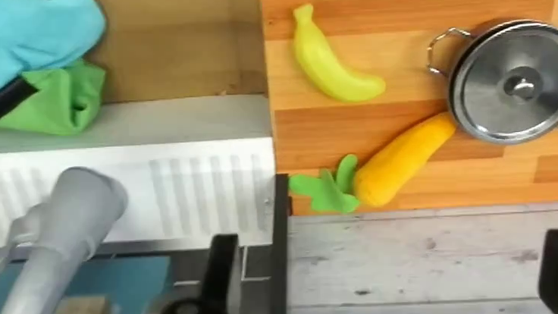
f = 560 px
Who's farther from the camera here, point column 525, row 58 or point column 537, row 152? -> point column 537, row 152
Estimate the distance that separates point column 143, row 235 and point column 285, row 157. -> 16.4 cm
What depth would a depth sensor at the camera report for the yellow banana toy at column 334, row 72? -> 43.1 cm
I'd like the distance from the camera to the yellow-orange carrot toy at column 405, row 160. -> 46.1 cm
